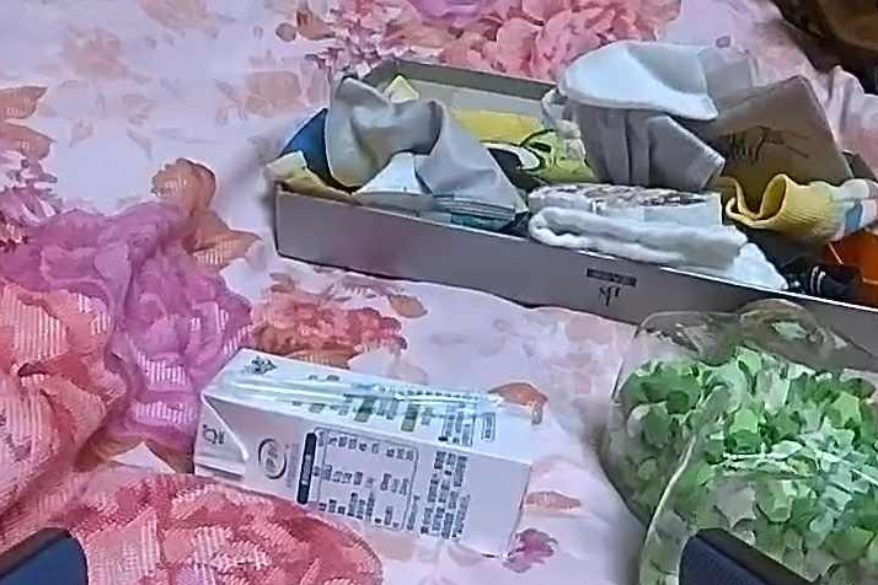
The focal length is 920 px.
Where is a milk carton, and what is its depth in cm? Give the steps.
Position in the image: (368, 460)
Endpoints: (200, 412), (528, 483)
Apparent size = √((528 − 200)² + (483 − 412)²) = 336 px
Real size ≈ 10.9 cm
Distance = focal length × real size ÷ apparent size = 920 × 10.9 ÷ 336 = 29.8 cm
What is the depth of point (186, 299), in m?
0.39
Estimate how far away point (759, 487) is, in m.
0.28
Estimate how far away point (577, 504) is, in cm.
32.8
